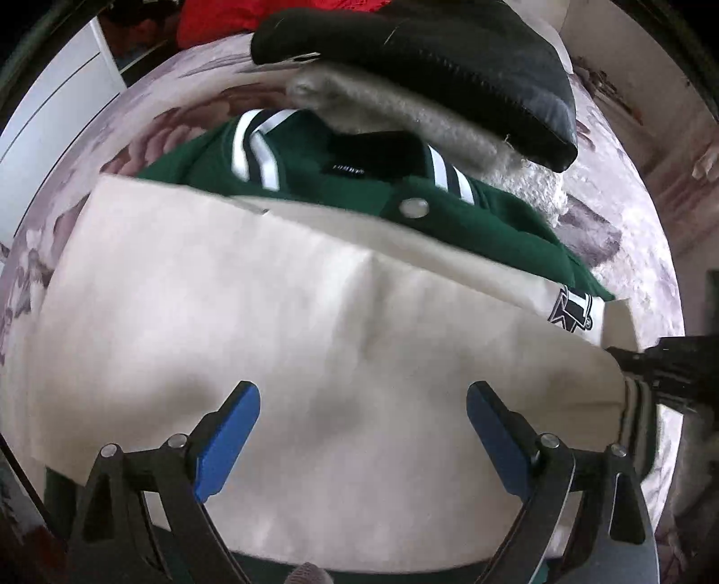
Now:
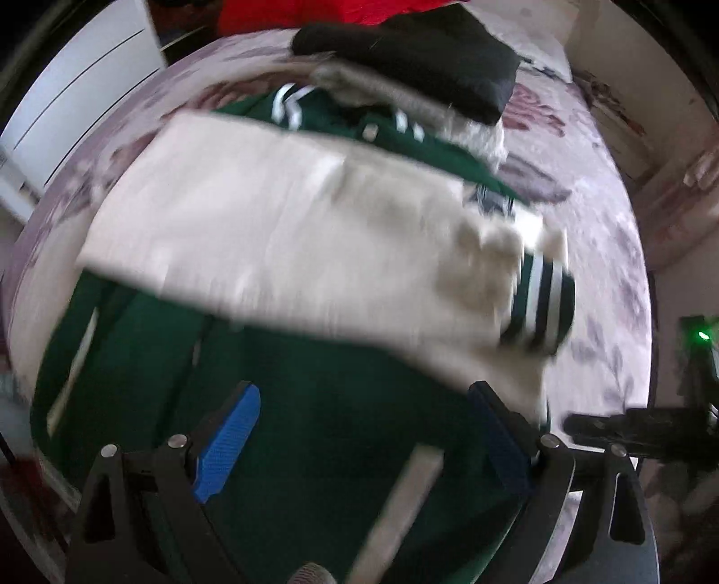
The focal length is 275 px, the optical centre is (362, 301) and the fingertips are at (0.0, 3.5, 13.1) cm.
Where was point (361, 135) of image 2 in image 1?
[397, 213]
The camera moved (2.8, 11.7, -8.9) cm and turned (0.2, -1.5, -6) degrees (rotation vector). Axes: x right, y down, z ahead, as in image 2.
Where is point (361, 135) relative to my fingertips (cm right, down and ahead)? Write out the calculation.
In image 1: (397, 213)
Lens distortion: too large to triangulate
Depth by eye ≈ 26.4 cm
Right of the camera ≈ -0.1 cm
Down from the camera ≈ -18.2 cm
From the fingertips = (right, down, depth) − fingertips = (-0.1, -18.2, 26.4) − (0.0, 3.5, 13.1) = (-0.1, -21.7, 13.3) cm
Is that point where the fingertips would close? no
